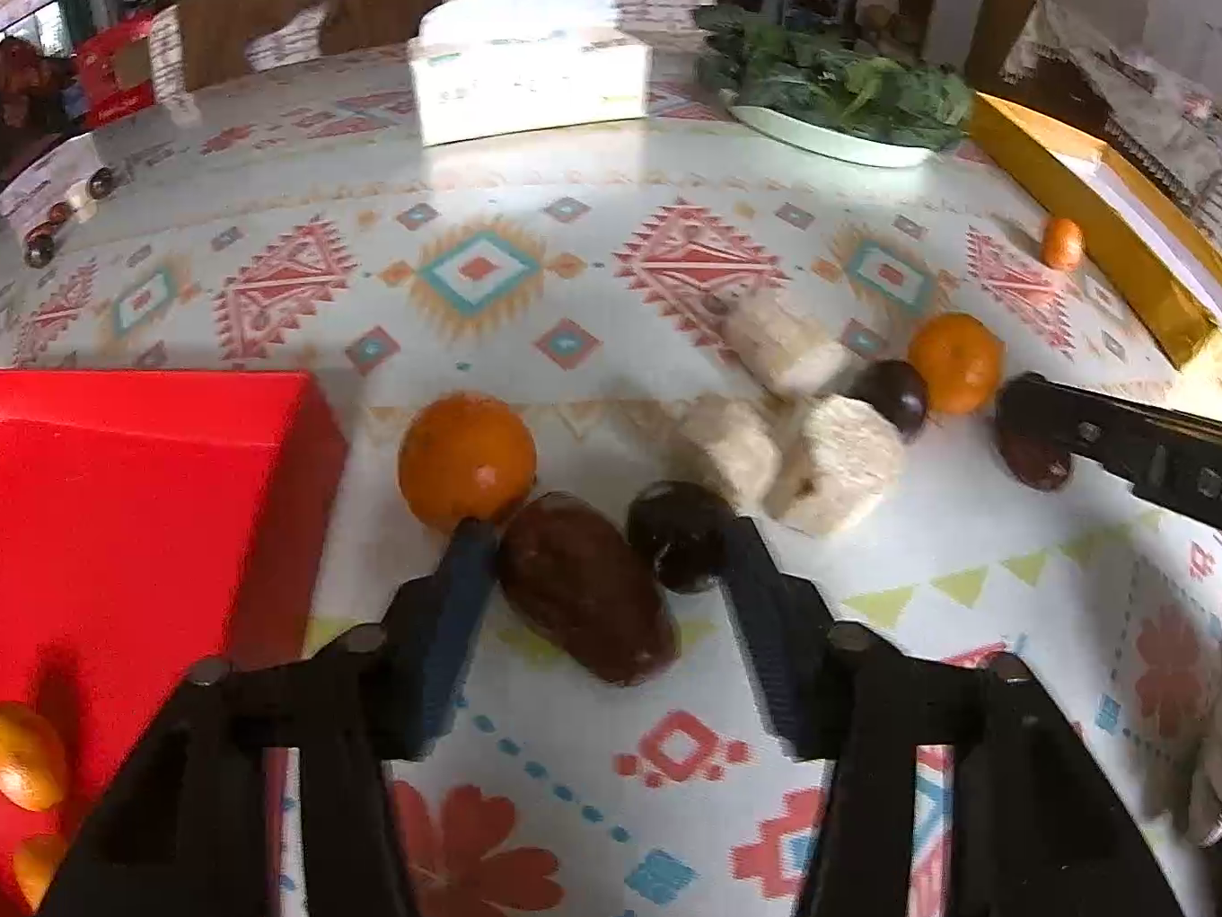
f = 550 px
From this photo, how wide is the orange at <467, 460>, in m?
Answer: Around 0.034 metres across.
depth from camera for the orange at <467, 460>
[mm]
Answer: That's 119 millimetres.
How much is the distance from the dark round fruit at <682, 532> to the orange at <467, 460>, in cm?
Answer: approx 5.0 centimetres
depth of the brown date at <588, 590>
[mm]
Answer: Maybe 107 millimetres.
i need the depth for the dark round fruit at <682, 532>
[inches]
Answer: The depth is 4.7 inches.
